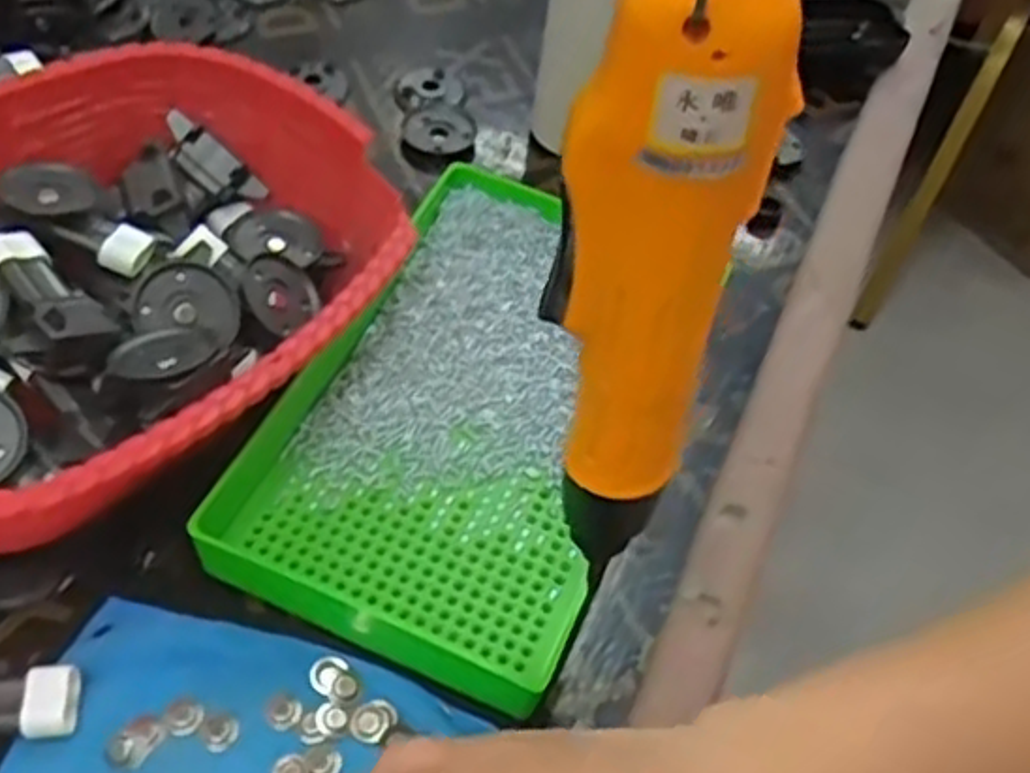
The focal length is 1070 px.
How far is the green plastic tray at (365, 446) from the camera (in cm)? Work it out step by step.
Edge pixels: (549, 194), (340, 638)
Physical span ≈ 21.0 cm
Span in the image = √((549 − 340)² + (638 − 194)²) = 491 px
Distance = focal length × physical span ÷ span in the image = 1070 × 21.0 ÷ 491 = 45.8 cm
